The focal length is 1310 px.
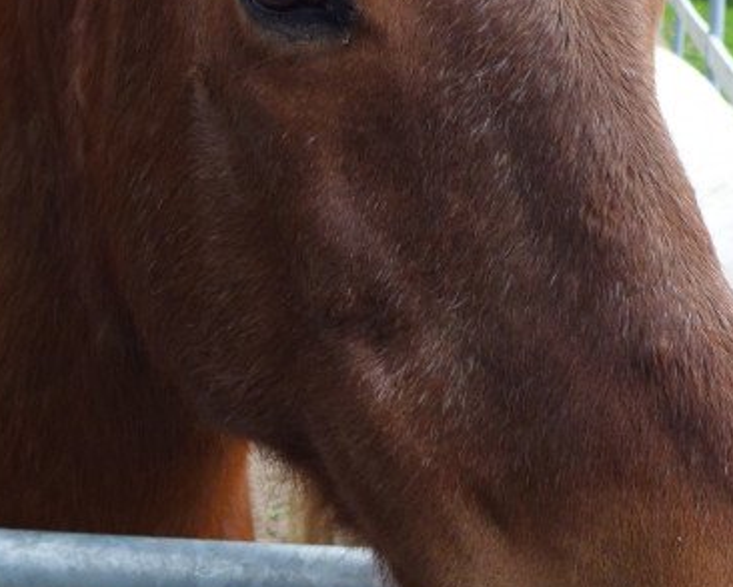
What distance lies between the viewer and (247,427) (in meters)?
1.59

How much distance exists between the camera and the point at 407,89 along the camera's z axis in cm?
130

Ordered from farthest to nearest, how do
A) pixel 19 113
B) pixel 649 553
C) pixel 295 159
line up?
1. pixel 19 113
2. pixel 295 159
3. pixel 649 553

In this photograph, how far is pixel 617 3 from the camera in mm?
1344

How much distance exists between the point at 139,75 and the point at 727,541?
846 mm

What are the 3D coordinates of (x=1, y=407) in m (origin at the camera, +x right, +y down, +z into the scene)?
(-0.50, 0.16, 1.81)

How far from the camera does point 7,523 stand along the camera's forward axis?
6.05 feet

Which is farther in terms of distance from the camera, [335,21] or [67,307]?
[67,307]

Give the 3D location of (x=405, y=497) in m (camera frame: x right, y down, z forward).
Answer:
(0.04, 0.21, 1.36)

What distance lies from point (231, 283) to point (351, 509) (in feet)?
0.96

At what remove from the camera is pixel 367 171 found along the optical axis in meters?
1.34

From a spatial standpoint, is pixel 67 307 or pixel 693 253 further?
pixel 67 307

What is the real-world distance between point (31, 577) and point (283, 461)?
0.43 m

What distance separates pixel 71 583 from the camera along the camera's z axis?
50.8 inches

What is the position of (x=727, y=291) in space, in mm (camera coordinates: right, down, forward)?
(360, -2, 1297)

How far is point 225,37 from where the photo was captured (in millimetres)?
1424

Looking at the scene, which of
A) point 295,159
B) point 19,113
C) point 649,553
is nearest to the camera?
point 649,553

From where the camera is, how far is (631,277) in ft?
4.06

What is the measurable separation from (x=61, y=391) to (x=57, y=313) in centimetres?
11

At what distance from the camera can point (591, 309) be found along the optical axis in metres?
1.24

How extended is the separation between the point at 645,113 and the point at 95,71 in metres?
0.67

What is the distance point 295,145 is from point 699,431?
0.51m

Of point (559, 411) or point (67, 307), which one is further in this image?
point (67, 307)
